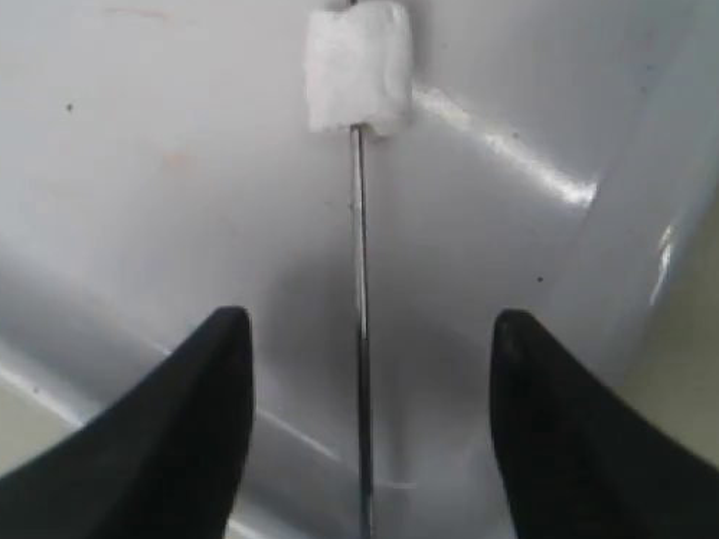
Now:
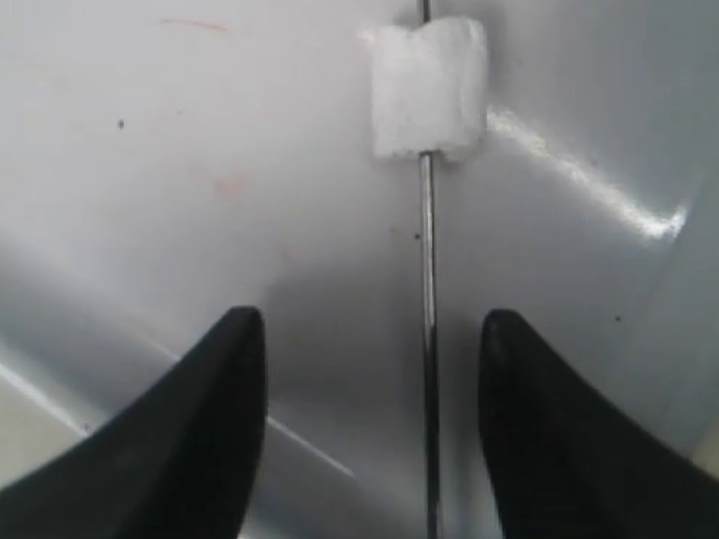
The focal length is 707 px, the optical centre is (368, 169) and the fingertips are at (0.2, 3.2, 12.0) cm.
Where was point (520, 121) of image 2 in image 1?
[447, 99]
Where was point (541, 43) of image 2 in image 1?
[463, 27]
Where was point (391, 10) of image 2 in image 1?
out of view
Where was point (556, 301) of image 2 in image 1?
[485, 264]
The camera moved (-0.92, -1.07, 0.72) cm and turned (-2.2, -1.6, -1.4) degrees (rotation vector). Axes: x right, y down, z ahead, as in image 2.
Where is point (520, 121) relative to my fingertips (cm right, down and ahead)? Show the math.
Same point in image 1: (447, 99)
Lens distortion: small
With the camera's turn undone = (447, 99) rotated by (2.2, 1.6, 1.4) degrees = (469, 73)
Shift in x = 469 − 520 = -51 px
Pixels from centre = 469 − 368 = 101 px
Depth = (focal length × move right − pixels from centre × move ahead) / shift = (707 × (-0.92) − 101 × 0.72) / (-51) = (-650.44 − 72.72) / (-51) = -723.16 / (-51) = 14.2 cm
Right of the camera = (x − centre x) × depth / focal length = (520 − 368) × 14.2 / 707 = 3.1 cm
Down from the camera = (y − centre y) × depth / focal length = (121 − 169) × 14.2 / 707 = -1.0 cm
Offset = (right, down, depth) − fingertips = (3.1, -1.0, 14.2) − (0.2, 3.2, 12.0) = (2.9, -4.2, 2.2) cm
Would closing now pinch that exact spot? no
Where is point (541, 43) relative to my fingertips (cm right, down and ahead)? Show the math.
Same point in image 1: (463, 27)
Lens distortion: small
With the camera's turn undone = (463, 27) rotated by (2.2, 1.6, 1.4) degrees = (488, 1)
Shift in x = 488 − 541 = -53 px
Pixels from centre = 488 − 368 = 120 px
Depth = (focal length × move right − pixels from centre × move ahead) / shift = (707 × (-0.92) − 120 × 0.72) / (-53) = (-650.44 − 86.4) / (-53) = -736.84 / (-53) = 13.9 cm
Right of the camera = (x − centre x) × depth / focal length = (541 − 368) × 13.9 / 707 = 3.4 cm
Down from the camera = (y − centre y) × depth / focal length = (43 − 169) × 13.9 / 707 = -2.5 cm
Offset = (right, down, depth) − fingertips = (3.4, -2.5, 13.9) − (0.2, 3.2, 12.0) = (3.2, -5.7, 1.9) cm
Would closing now pinch that exact spot? no
